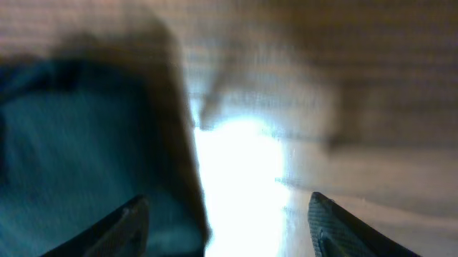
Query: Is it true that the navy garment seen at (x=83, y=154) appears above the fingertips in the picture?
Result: Yes.
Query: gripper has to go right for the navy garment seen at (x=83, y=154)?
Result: no
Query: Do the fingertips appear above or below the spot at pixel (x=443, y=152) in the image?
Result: In the image, the fingertips are below the spot at pixel (x=443, y=152).
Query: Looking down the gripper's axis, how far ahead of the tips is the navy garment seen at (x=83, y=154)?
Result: Something like 34 mm.
